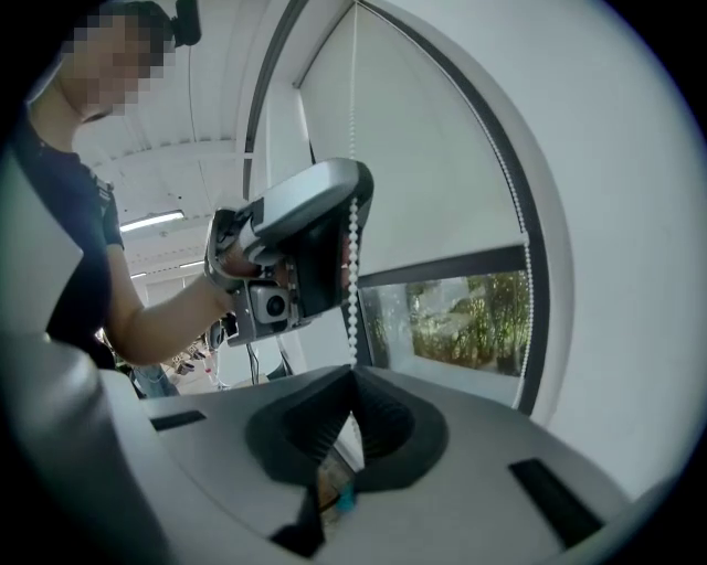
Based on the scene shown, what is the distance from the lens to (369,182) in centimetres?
9.0

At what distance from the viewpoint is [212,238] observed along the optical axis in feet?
0.365

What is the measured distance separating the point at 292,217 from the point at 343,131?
787mm

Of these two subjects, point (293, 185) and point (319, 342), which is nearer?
point (293, 185)

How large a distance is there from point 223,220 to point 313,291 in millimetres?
101

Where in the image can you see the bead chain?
[351,276]

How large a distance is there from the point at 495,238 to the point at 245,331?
46.3cm

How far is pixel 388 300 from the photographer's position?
38.91 inches

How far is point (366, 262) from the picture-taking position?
673 mm

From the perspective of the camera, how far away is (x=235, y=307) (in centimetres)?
13.5

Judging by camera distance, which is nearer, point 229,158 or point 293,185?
point 293,185

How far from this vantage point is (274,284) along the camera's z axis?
14.5 cm

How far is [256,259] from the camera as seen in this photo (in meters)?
0.129

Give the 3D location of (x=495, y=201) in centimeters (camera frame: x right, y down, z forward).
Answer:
(29.8, -17.6, 26.8)

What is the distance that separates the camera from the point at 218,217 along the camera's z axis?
112 mm

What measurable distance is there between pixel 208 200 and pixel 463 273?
11.411ft

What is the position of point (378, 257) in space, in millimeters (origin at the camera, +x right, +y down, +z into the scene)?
(88, -101, 615)

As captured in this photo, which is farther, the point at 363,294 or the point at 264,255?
the point at 363,294
